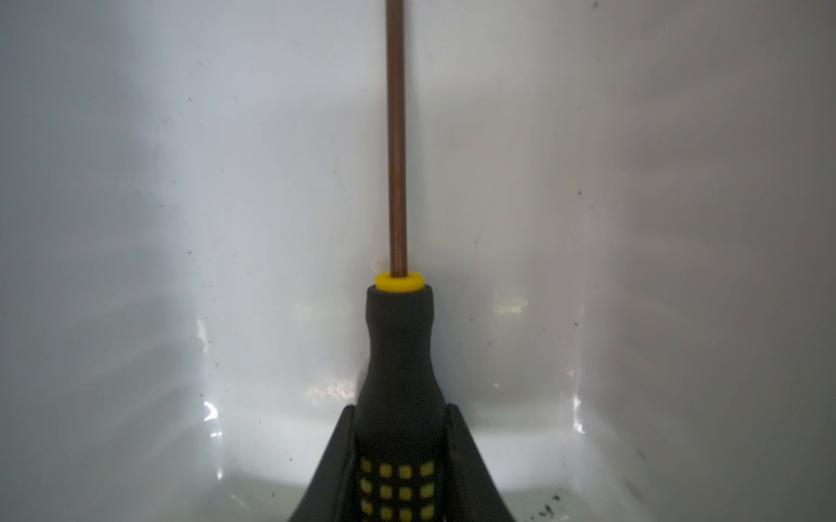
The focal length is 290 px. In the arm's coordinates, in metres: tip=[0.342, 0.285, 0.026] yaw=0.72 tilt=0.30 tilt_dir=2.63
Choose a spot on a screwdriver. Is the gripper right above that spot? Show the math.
Screwdriver: pixel (402, 468)
Going straight down, the gripper lands at: (405, 420)
Offset right in the image ≈ 0.001 m
Offset up in the image ≈ 0.003 m
Image right, in the arm's axes = (cos(yaw), sin(yaw)) = (cos(0.72), sin(0.72)) = (0.752, 0.659)
Image up, in the arm's axes = (-sin(yaw), cos(yaw)) = (-0.659, 0.752)
Move = offset right × image right + offset up × image up = 0.001 × (0.752, 0.659) + 0.003 × (-0.659, 0.752) = (-0.001, 0.003) m
Goal = tip + move = (0.342, 0.285) + (-0.001, 0.003) = (0.341, 0.288) m
Distance to move = √((-0.001)² + 0.003²) = 0.003 m
Lined up (within 0.02 m)? 0.003 < 0.02, so yes
